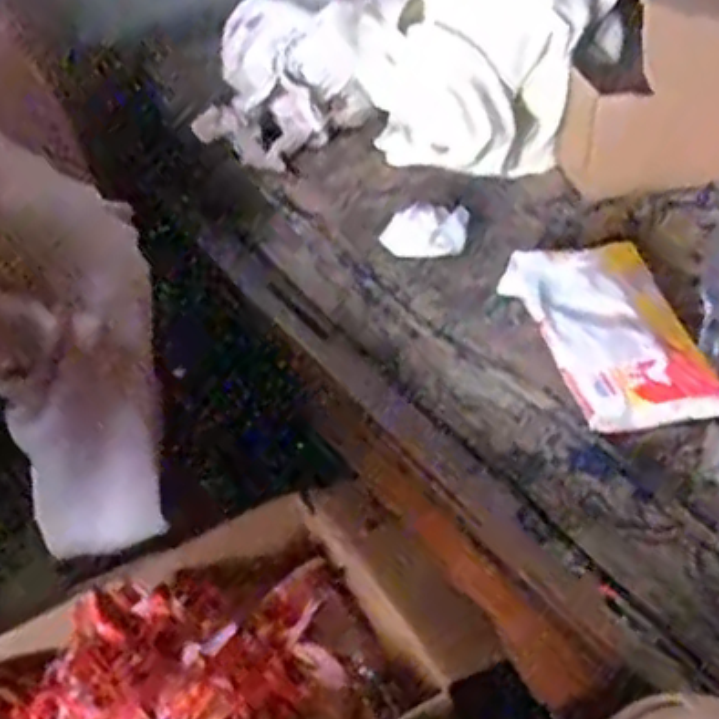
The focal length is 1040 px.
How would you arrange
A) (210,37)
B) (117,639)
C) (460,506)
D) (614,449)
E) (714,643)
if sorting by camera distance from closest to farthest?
(714,643) → (614,449) → (460,506) → (117,639) → (210,37)

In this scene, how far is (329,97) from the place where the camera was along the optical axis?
0.887 m

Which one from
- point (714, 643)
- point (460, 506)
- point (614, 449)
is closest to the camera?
point (714, 643)

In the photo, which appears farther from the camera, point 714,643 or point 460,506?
point 460,506

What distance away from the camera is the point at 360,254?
2.755ft

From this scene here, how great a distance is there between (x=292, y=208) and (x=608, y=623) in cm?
43.5

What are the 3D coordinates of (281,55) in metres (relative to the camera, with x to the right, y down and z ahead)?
(-0.067, -0.262, 0.903)

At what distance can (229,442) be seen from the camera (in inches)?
36.42

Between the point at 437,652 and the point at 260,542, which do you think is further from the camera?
the point at 260,542

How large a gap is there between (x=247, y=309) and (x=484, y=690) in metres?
0.365

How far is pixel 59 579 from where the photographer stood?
890mm

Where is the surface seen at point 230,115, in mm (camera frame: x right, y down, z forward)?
(-114, -217, 931)

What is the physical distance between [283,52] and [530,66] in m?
0.214

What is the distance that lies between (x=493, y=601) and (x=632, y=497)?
15.4 centimetres

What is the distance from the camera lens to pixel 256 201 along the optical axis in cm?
91.1

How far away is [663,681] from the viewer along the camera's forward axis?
24.93 inches

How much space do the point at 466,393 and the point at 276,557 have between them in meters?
0.273

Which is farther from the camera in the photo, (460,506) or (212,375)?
(212,375)

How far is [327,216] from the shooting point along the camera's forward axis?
2.878 ft

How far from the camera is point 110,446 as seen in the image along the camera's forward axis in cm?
86.8

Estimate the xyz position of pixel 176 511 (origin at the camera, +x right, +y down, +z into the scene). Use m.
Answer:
(-0.158, 0.132, 0.905)

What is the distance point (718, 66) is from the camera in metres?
0.796

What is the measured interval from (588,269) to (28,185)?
442 mm
